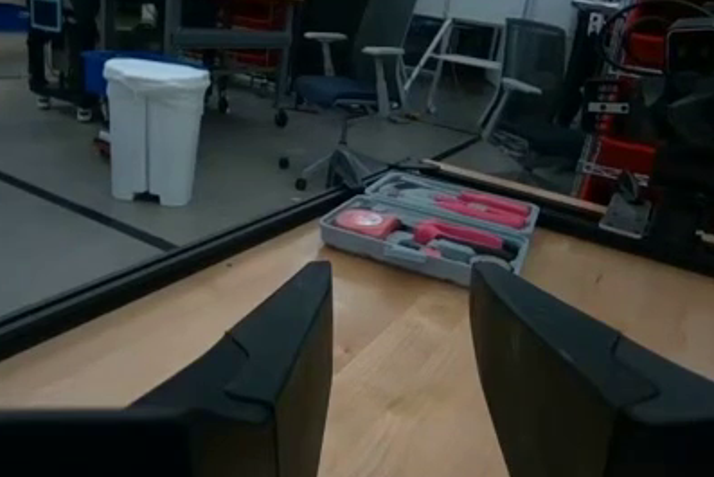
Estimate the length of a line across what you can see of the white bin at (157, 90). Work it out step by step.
Actual span ~ 37.3 cm
Edges: (112, 127), (196, 137)
Span in the image = sqrt((196 - 112)**2 + (137 - 127)**2) = 85 px
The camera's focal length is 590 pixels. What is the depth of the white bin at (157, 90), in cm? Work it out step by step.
Depth = focal length * actual span / span in the image = 590 * 37.3 / 85 = 258.9 cm
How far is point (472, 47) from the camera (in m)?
5.517
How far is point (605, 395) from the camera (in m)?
0.061
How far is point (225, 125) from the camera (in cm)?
429.7
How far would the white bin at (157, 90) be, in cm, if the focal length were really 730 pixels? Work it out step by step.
Depth = focal length * actual span / span in the image = 730 * 37.3 / 85 = 320.3 cm
